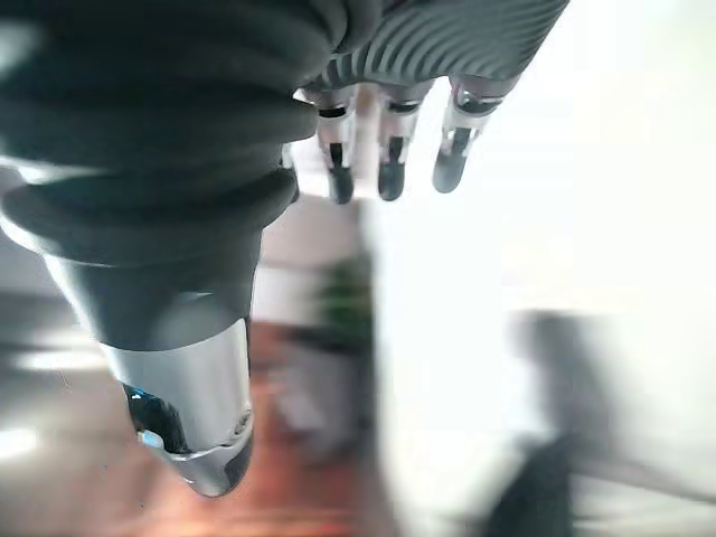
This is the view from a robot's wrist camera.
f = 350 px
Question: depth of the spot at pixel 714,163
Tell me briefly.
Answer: I'd estimate 0.279m.

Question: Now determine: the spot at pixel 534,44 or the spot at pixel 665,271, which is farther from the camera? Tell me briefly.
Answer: Farther: the spot at pixel 665,271

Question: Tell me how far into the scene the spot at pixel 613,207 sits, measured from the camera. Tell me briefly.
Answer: The camera is 0.356m from the spot at pixel 613,207.

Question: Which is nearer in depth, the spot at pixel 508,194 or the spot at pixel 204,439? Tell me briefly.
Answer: The spot at pixel 204,439 is nearer the lens.

